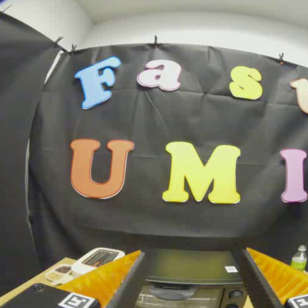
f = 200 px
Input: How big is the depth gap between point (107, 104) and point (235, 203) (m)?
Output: 0.238
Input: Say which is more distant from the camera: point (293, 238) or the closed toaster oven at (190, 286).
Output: point (293, 238)
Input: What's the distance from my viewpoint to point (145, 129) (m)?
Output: 0.951
